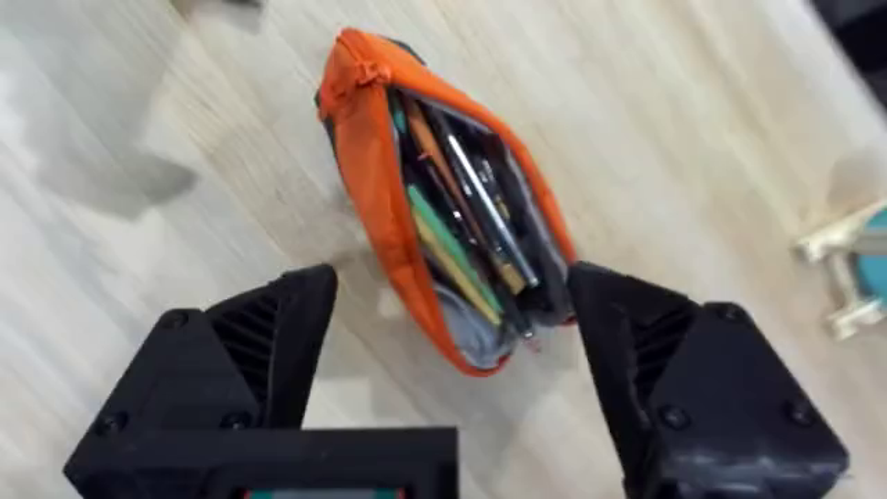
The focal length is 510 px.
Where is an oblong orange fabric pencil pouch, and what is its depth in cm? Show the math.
Pixel: (445, 182)
Endpoints: (358, 30), (525, 337)
Size in pixels = √((525 - 358)² + (337 - 30)²) = 349 px
Actual size ≈ 21.7 cm
Distance = focal length · actual size / size in pixels = 510 · 21.7 / 349 = 31.7 cm
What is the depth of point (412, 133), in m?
0.328
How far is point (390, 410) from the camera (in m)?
0.362
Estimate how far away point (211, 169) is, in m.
0.343
